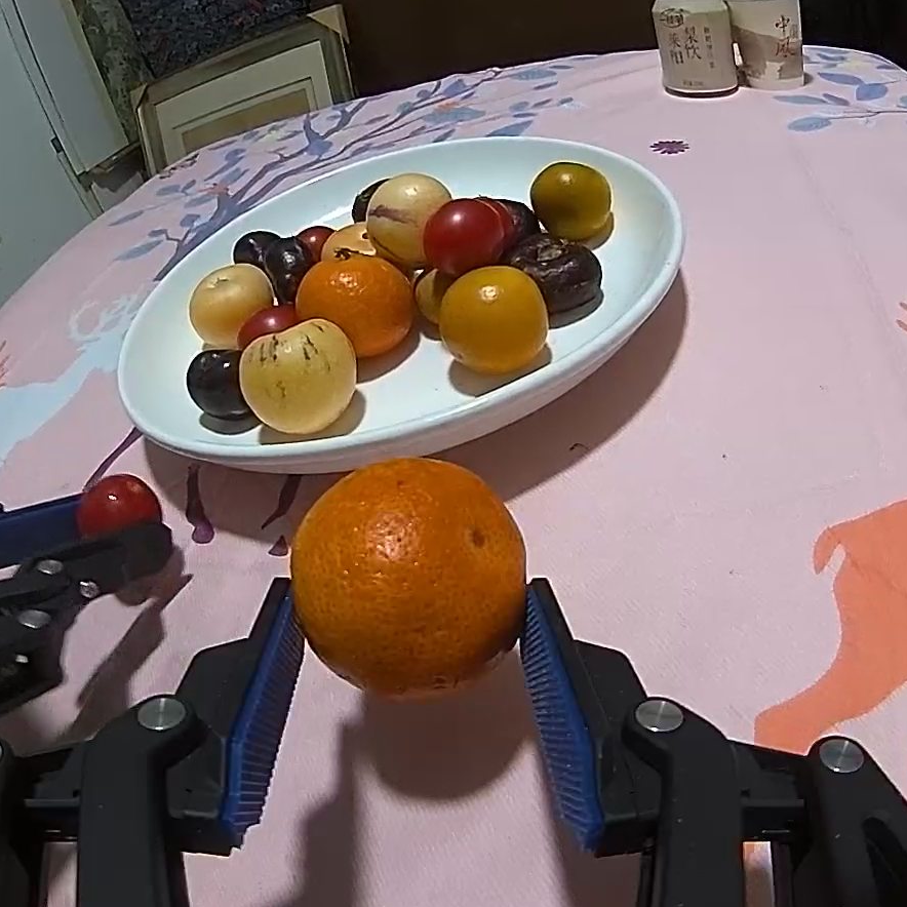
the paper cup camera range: 36.3cm
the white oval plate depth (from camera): 17.4cm
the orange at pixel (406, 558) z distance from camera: 10.4cm
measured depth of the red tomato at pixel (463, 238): 21.6cm
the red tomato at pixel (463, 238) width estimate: 3.1cm
